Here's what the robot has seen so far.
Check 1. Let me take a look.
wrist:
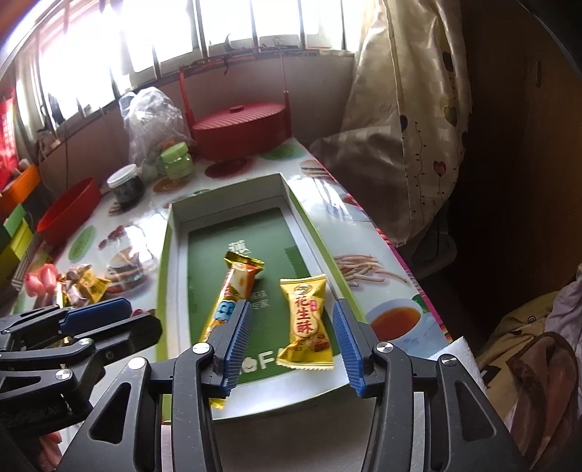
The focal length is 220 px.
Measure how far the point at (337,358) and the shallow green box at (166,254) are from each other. It comes to 7.4 inches.
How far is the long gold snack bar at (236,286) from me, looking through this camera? 7.0 inches from the camera.
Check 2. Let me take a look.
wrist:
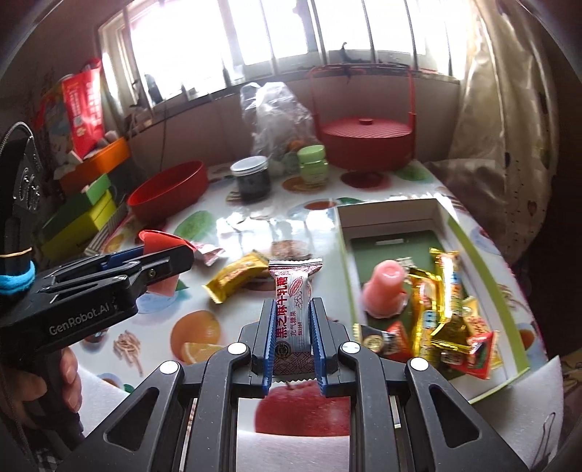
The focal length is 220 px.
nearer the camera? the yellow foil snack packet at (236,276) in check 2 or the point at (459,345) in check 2 Looks like the point at (459,345) in check 2.
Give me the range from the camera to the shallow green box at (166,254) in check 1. Somewhere near 8.0 inches.
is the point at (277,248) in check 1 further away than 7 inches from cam yep
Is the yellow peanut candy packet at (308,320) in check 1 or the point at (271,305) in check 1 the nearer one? Pretty sure it's the yellow peanut candy packet at (308,320) in check 1.
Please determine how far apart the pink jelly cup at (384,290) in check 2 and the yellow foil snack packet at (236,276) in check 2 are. ~6.1 inches
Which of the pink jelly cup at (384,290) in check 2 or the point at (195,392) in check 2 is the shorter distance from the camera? The point at (195,392) in check 2 is closest.
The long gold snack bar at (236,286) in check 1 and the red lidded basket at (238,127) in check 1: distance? Estimated: 12.7 inches.
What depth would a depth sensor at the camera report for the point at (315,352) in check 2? Looks like 3.4 inches.
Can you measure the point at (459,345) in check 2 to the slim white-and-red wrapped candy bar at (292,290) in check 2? The distance is about 5.5 inches.
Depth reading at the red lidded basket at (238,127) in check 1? It's roughly 14.5 inches from the lens.
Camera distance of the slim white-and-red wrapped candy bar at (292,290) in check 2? That's 4.7 inches.
